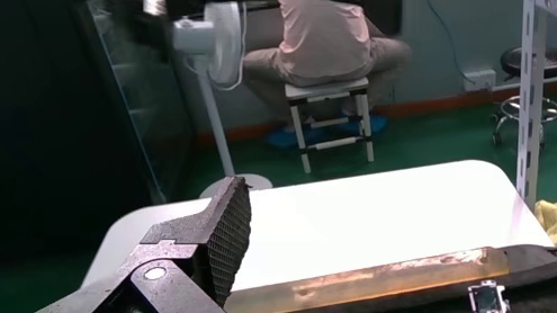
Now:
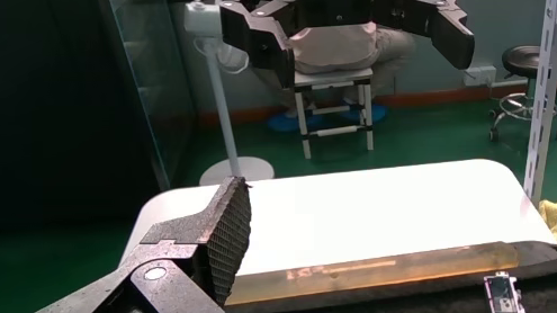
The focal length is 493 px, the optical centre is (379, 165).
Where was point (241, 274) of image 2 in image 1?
hidden
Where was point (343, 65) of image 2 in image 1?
[338, 76]
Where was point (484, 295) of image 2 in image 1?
[469, 308]
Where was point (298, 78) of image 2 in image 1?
[292, 91]
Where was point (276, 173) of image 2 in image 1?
[274, 185]
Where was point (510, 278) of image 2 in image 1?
[497, 287]
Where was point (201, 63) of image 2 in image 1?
[194, 82]
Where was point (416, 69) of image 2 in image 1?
[415, 76]
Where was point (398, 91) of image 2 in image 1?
[398, 100]
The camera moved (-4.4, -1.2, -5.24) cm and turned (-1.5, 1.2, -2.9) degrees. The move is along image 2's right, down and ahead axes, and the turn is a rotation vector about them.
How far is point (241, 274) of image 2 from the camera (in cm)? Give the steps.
In image 1: hidden, so can't triangulate
Depth ≈ 60.3 cm
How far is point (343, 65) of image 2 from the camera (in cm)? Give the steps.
In image 1: (338, 76)
Lens distortion: small
Without the rotation = (338, 76) rotated by (1.5, -1.2, 2.9) degrees = (332, 60)
Disparity in x = 332 - 343 = -11 px
Pixels from centre = 332 - 379 = -47 px
Depth = (focal length × move right - pixels from centre × move ahead) / disparity = (493 × (-4.4) - (-47) × (-5.24)) / (-11) = (-2169.2 - 246.28) / (-11) = -2415.48 / (-11) = 219.6 cm
